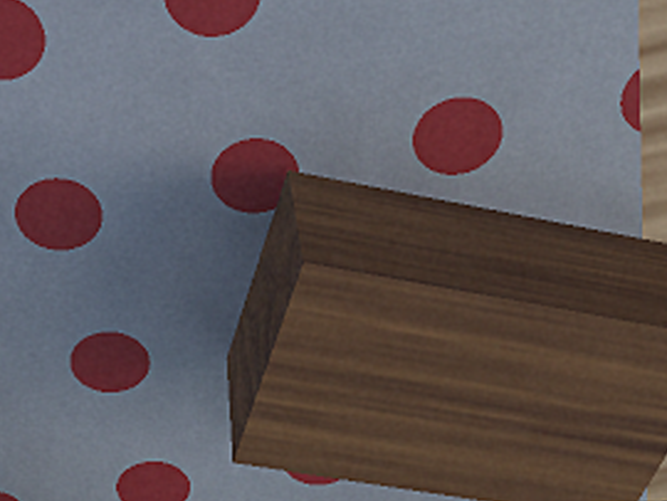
The distance from the camera to the block at (465, 349) is 147mm.
In camera coordinates, pixel (522, 171) has a depth of 157mm.
In this image, the depth of pixel (127, 265) is roughly 159mm.
